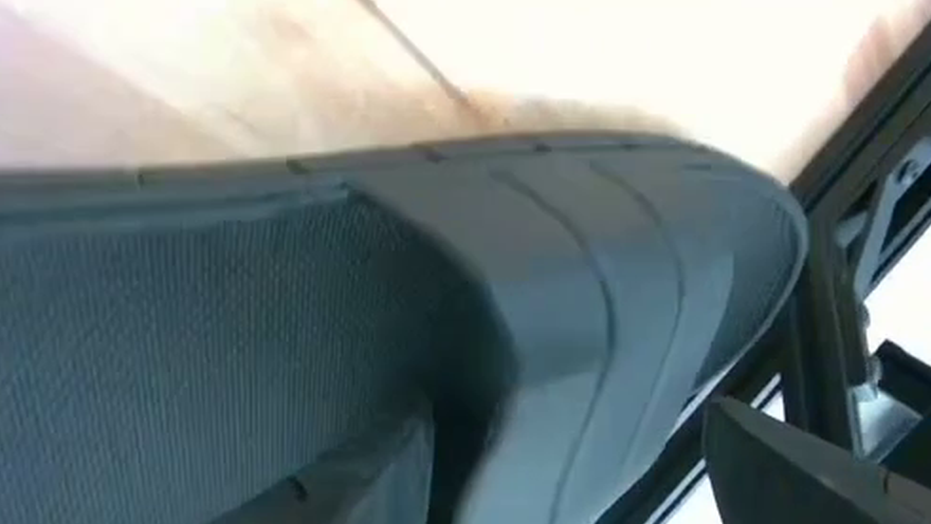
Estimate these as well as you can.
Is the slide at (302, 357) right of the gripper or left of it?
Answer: Left, that's it.
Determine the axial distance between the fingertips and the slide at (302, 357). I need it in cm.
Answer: 1.9 centimeters ahead.
